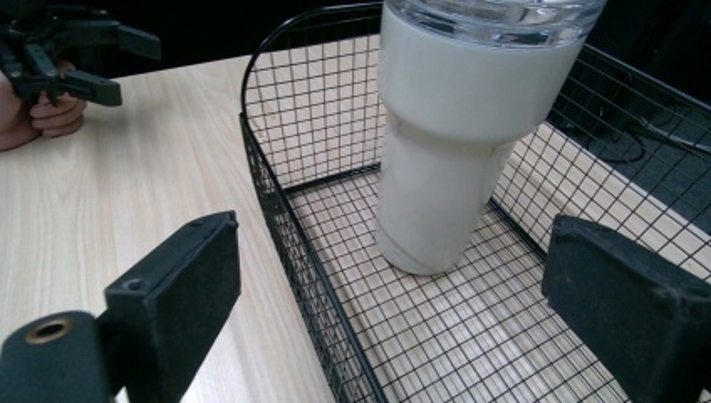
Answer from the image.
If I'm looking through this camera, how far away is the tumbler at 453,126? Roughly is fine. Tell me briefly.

7 inches or so.

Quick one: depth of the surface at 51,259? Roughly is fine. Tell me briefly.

Estimated at 11 inches.

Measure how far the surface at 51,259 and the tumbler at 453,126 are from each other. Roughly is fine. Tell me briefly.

Close to 13 inches.

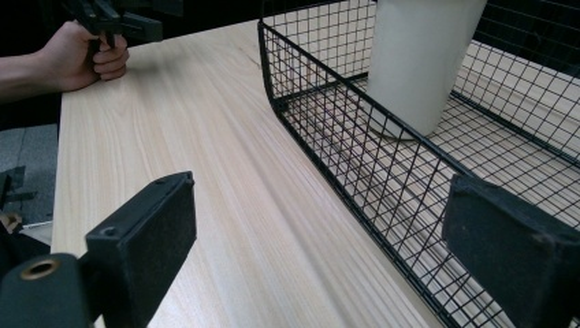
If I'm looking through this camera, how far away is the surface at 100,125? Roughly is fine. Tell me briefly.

14 inches or so.

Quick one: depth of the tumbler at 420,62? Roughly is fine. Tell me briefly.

Estimated at 9 inches.

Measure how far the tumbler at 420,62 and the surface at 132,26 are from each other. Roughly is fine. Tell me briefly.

Close to 12 inches.

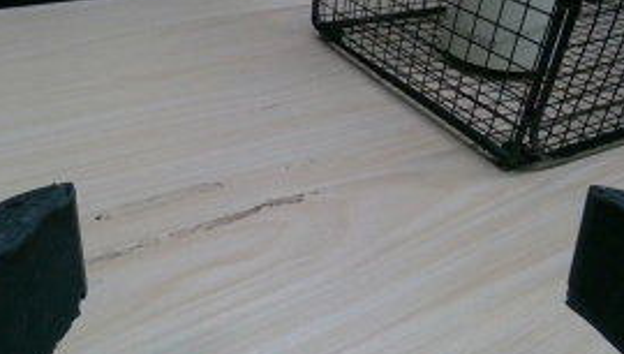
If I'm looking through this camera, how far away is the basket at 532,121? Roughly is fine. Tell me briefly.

10 inches or so.

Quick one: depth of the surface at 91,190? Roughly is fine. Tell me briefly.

Estimated at 9 inches.

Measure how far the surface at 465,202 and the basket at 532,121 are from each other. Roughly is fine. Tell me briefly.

Close to 2 inches.

